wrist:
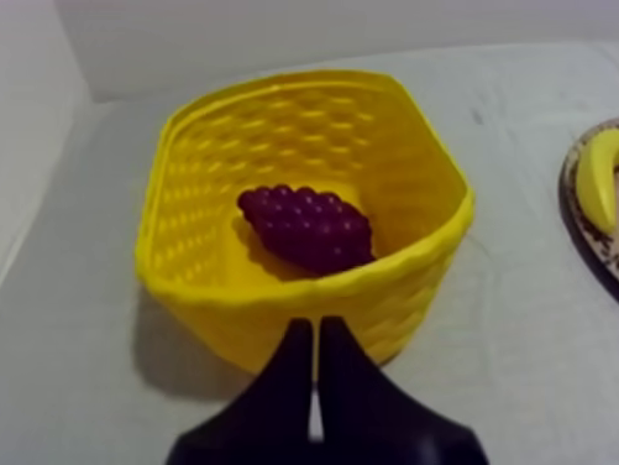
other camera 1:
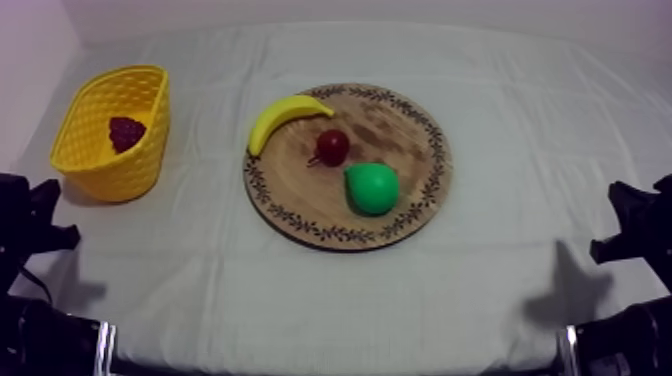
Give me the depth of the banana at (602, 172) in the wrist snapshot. 0.346 meters.
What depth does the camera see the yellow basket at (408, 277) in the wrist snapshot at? 0.231 meters.
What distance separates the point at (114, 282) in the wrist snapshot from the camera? 0.402 meters.
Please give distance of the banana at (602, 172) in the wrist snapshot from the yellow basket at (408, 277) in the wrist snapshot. 0.241 meters.
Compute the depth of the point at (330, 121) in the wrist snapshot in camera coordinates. 0.416 meters.
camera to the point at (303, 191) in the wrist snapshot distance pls 0.376 meters.
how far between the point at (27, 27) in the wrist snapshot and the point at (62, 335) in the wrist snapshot 0.416 meters.
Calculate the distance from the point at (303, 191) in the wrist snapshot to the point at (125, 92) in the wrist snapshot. 0.449 meters.
